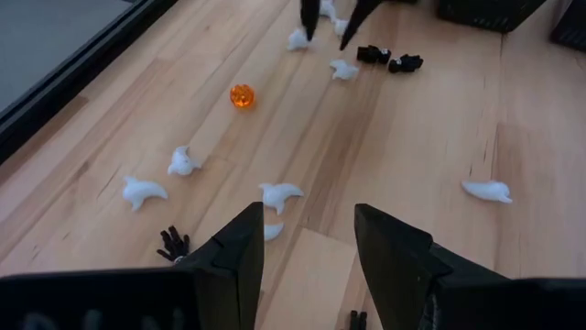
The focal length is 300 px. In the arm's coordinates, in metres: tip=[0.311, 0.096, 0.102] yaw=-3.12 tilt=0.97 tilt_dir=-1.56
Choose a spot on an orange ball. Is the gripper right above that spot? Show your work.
Orange ball: at (241, 92)
Going straight down, the gripper lands at: (309, 290)
Gap right in the image ≈ -0.059 m
Gap up in the image ≈ 0.171 m
Image right, in the arm's axes = (cos(yaw), sin(yaw)) = (cos(-3.12), sin(-3.12)) = (-1.000, -0.022)
Image up, in the arm's axes = (-sin(yaw), cos(yaw)) = (0.022, -1.000)
Move = gap right * image right + gap up * image up = -0.059 * (-1.000, -0.022) + 0.171 * (0.022, -1.000) = (0.063, -0.170) m
Goal = tip + move = (0.311, 0.096) + (0.063, -0.170) = (0.374, -0.074) m
Distance to move = sqrt(0.063^2 + (-0.170)^2) = 0.181 m
Lined up (within 0.02 m)? 0.181 >= 0.02, so no
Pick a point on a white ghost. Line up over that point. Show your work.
White ghost: at (491, 191)
Going straight down, the gripper lands at: (309, 290)
Gap right in the image ≈ 0.144 m
Gap up in the image ≈ 0.071 m
Image right, in the arm's axes = (cos(yaw), sin(yaw)) = (cos(-3.12), sin(-3.12)) = (-1.000, -0.022)
Image up, in the arm's axes = (-sin(yaw), cos(yaw)) = (0.022, -1.000)
Move = gap right * image right + gap up * image up = 0.144 * (-1.000, -0.022) + 0.071 * (0.022, -1.000) = (-0.142, -0.074) m
Goal = tip + move = (0.311, 0.096) + (-0.142, -0.074) = (0.169, 0.022) m
Distance to move = sqrt((-0.142)^2 + (-0.074)^2) = 0.160 m
Lined up already (within 0.02 m)? 0.160 >= 0.02, so no
